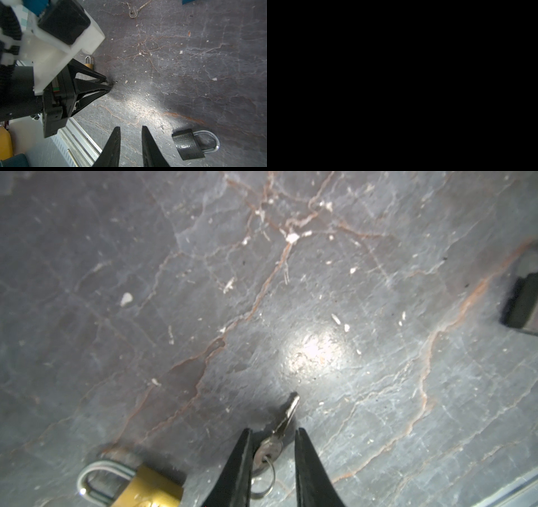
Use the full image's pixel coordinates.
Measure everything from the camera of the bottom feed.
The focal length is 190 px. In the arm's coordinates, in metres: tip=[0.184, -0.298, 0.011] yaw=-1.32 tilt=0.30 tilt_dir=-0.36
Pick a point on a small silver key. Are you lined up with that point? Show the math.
Small silver key: pixel (289, 409)
Spot straight below the gripper: (270, 436)
Gap right in the picture ≈ 0.011 m
Gap up in the picture ≈ 0.013 m
Picture right, in the arm's axes = (cos(yaw), sin(yaw)) = (cos(-1.32), sin(-1.32)) = (0.248, -0.969)
Picture up, in the arm's axes = (-sin(yaw), cos(yaw)) = (0.969, 0.248)
Move = gap right · picture right + gap up · picture up = 0.011 · (0.248, -0.969) + 0.013 · (0.969, 0.248) = (0.015, -0.007) m
Target = tip + move = (0.184, -0.298) + (0.015, -0.007) = (0.199, -0.305) m
Distance to move = √(0.015² + (-0.007)²) = 0.017 m
Lined up (within 0.02 m)? 0.017 < 0.02, so yes
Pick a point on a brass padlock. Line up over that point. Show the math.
Brass padlock: pixel (146, 487)
Spot straight below the gripper: (270, 436)
Gap right in the picture ≈ -0.057 m
Gap up in the picture ≈ -0.010 m
Picture right, in the arm's axes = (cos(yaw), sin(yaw)) = (cos(-1.32), sin(-1.32)) = (0.248, -0.969)
Picture up, in the arm's axes = (-sin(yaw), cos(yaw)) = (0.969, 0.248)
Move = gap right · picture right + gap up · picture up = -0.057 · (0.248, -0.969) + (-0.010) · (0.969, 0.248) = (-0.024, 0.053) m
Target = tip + move = (0.184, -0.298) + (-0.024, 0.053) = (0.160, -0.245) m
Distance to move = √((-0.024)² + 0.053²) = 0.058 m
Lined up before the move (within 0.02 m)? 0.058 ≥ 0.02, so no
